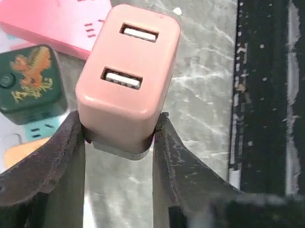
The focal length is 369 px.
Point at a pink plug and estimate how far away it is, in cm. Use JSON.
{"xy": [127, 78], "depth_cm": 11.4}
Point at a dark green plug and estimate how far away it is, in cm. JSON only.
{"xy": [27, 85], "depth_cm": 31.9}
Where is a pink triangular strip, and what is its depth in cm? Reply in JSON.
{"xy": [54, 10], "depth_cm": 37.4}
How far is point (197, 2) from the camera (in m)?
0.454
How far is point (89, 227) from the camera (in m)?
0.369
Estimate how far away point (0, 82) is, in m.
0.316
